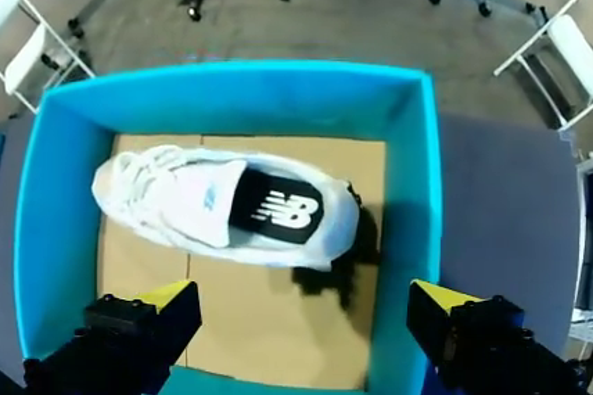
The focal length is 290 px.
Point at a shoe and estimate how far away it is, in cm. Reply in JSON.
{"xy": [223, 207], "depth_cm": 19.7}
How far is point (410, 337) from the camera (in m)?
0.17
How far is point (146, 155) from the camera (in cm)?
23.4
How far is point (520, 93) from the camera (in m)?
1.16
